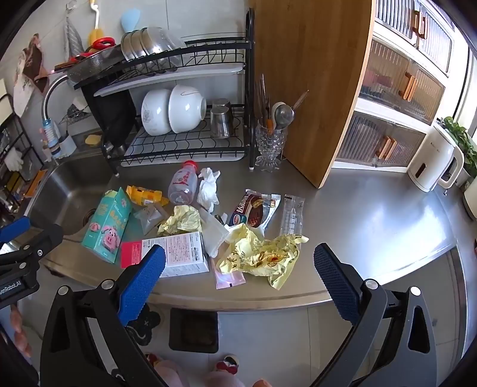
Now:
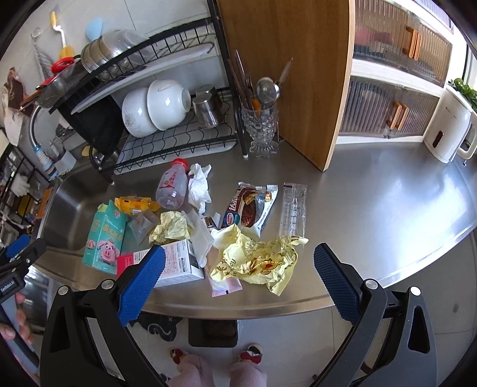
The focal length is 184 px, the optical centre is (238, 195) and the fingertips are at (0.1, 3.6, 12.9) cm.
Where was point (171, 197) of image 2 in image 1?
[183, 194]
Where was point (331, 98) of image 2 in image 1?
[335, 127]
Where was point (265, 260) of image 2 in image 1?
[272, 254]
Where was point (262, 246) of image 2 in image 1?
[268, 243]
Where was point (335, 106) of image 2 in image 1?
[337, 133]
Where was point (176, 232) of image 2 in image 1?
[189, 224]
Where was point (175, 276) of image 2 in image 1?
[186, 264]
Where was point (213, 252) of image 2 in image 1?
[223, 246]
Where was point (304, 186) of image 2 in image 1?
[302, 199]
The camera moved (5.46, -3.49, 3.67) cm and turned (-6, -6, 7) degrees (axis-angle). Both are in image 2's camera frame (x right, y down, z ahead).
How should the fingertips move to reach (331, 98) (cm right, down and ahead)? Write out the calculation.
Match in image 1: (335, 127)
Lens distortion: large, but it has little effect on this depth
With the camera's turn undone = (335, 127) rotated by (6, 6, -7) degrees = (355, 85)
Disparity in x = 355 − 331 = 24 px
Pixels from centre = 355 − 238 = 117 px
Depth = (focal length × move right − pixels from centre × move ahead) ÷ disparity = (184 × 5.46 − 117 × 3.67) ÷ 24 = (1004.64 − 429.39) ÷ 24 = 575.25 ÷ 24 = 24.0 cm
Right of the camera ≈ 15.2 cm
Down from the camera ≈ -15.7 cm
From the fingertips = (right, down, depth) − fingertips = (15.2, -15.7, 24.0) − (0.1, 3.6, 12.9) = (15.1, -19.3, 11.1) cm
Between the fingers? no
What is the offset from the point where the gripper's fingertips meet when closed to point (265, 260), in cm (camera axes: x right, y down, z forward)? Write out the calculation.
Match in image 1: (272, 254)
Lens distortion: small
With the camera's turn undone = (272, 254) rotated by (6, 6, -7) degrees = (297, 229)
Disparity in x = 297 − 265 = 32 px
Pixels from centre = 297 − 238 = 59 px
Depth = (focal length × move right − pixels from centre × move ahead) ÷ disparity = (184 × 5.46 − 59 × 3.67) ÷ 32 = (1004.64 − 216.53) ÷ 32 = 788.11 ÷ 32 = 24.6 cm
Right of the camera ≈ 3.9 cm
Down from the camera ≈ 9.2 cm
From the fingertips = (right, down, depth) − fingertips = (3.9, 9.2, 24.6) − (0.1, 3.6, 12.9) = (3.8, 5.6, 11.7) cm
Between the fingers? no
